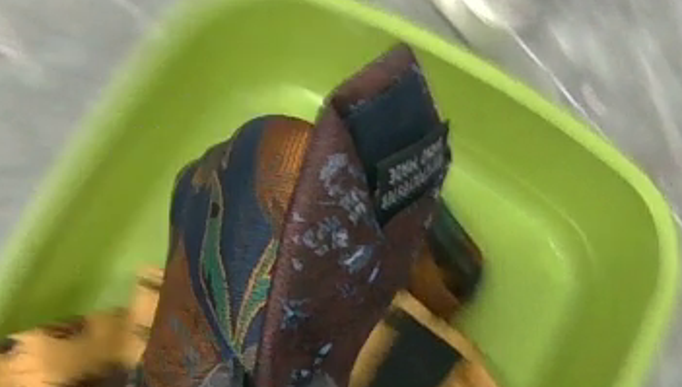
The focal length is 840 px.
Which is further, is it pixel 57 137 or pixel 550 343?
pixel 57 137

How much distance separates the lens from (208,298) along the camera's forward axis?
0.504 ft

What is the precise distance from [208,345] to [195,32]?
291mm

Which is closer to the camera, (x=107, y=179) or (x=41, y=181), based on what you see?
(x=107, y=179)

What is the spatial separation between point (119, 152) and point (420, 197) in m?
0.31

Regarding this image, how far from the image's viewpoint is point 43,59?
0.50 metres

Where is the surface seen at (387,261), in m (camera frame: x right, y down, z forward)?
(0.008, 0.012, 0.143)

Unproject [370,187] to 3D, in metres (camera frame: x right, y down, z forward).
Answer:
(0.005, -0.001, 0.138)

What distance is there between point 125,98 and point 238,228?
0.28 metres

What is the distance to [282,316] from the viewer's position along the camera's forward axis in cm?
13.1

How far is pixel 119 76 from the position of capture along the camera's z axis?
0.49 meters

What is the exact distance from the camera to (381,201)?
0.458 feet

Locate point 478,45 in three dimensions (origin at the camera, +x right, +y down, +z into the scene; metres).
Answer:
(0.078, -0.082, 0.491)

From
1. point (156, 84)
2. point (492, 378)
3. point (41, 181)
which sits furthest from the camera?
point (41, 181)

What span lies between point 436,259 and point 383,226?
1.007 feet

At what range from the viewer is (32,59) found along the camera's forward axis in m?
0.50

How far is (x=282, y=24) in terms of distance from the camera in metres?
0.44

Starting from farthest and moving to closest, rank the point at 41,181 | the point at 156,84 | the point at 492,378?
the point at 41,181, the point at 492,378, the point at 156,84

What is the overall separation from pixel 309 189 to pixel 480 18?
0.39m

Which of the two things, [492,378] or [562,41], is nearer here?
[492,378]

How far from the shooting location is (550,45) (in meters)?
0.50

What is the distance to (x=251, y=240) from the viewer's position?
0.489ft

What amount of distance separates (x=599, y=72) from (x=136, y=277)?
11.17 inches
